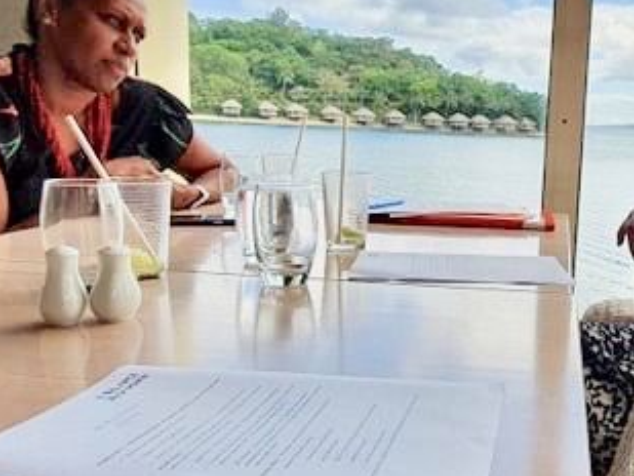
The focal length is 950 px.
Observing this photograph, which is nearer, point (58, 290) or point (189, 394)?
point (189, 394)

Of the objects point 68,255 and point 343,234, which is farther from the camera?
point 343,234

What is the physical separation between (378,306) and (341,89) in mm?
1770

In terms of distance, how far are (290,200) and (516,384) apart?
0.54 meters

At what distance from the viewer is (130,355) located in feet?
3.22

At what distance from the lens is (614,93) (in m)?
2.65

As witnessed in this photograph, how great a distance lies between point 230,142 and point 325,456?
2.38 m

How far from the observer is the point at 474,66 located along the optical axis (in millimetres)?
2763

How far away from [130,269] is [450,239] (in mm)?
821

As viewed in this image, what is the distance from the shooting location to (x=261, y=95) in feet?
9.96

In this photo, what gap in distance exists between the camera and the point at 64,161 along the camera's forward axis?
2.26 metres

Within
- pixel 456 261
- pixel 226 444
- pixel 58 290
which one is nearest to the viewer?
pixel 226 444

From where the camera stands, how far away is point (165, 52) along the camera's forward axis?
10.2ft

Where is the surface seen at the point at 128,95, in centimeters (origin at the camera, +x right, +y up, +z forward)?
(-45, 36, 265)

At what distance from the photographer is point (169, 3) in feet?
10.2

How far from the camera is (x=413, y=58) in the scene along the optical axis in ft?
9.25

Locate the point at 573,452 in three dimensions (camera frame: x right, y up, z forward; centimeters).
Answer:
(19, -16, 68)

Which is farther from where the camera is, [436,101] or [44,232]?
[436,101]

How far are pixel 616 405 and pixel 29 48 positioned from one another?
4.91 feet

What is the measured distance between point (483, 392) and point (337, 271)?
639mm

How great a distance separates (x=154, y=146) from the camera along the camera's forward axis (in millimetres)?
2636

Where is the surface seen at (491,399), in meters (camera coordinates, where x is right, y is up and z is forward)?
(0.15, -0.14, 0.80)

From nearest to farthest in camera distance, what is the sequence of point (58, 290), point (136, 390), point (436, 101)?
point (136, 390), point (58, 290), point (436, 101)
